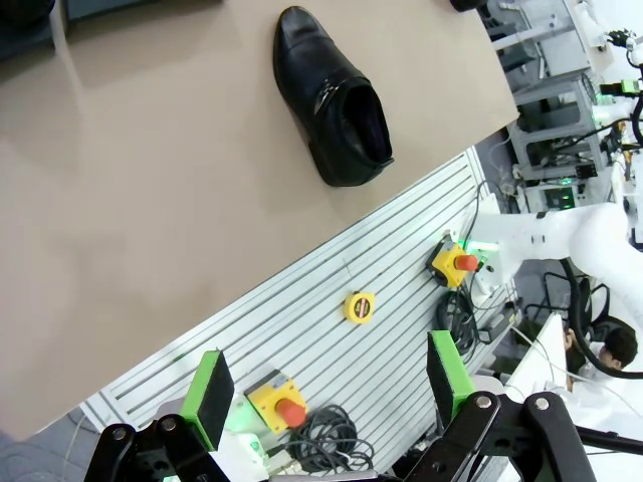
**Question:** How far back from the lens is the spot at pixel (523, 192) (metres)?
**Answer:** 2.587

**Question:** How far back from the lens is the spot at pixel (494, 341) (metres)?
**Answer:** 0.976

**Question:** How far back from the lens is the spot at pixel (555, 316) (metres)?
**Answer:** 1.069

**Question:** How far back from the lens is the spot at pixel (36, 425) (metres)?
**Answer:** 0.292

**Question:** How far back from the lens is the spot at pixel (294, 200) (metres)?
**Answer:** 0.478

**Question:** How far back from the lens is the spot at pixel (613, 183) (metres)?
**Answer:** 1.855

